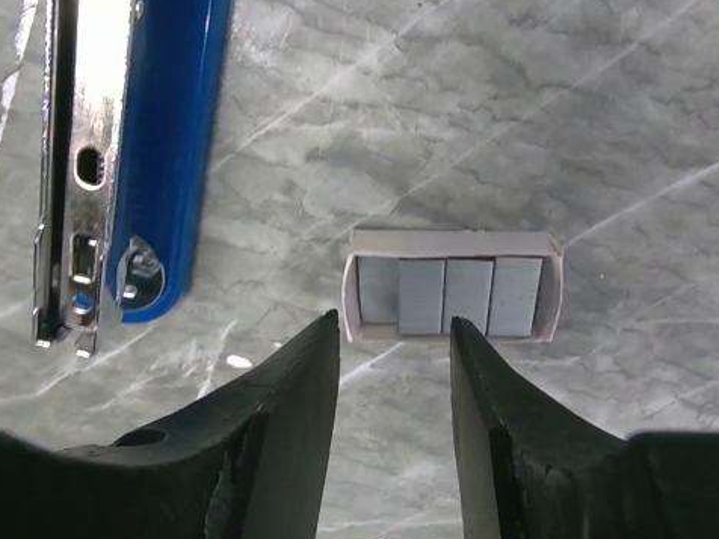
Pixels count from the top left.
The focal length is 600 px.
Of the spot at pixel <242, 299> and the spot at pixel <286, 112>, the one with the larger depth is the spot at pixel <242, 299>.
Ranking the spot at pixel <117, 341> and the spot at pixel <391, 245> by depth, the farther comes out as the spot at pixel <117, 341>.
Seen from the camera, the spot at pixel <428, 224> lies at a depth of 164 mm.
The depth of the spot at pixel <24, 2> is 143 mm.
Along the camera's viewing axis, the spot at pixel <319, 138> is 154 mm out.
